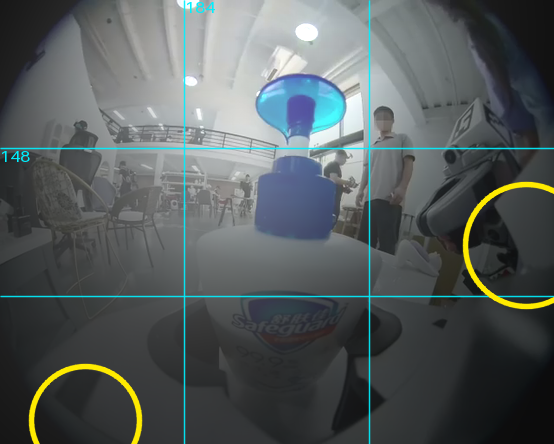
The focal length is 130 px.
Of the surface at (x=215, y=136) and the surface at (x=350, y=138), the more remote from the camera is the surface at (x=215, y=136).
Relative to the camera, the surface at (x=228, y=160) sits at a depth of 5.20 meters.
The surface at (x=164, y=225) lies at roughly 2.18 meters from the camera.
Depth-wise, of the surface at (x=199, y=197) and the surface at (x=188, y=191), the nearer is the surface at (x=199, y=197).
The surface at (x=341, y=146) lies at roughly 3.14 meters from the camera.
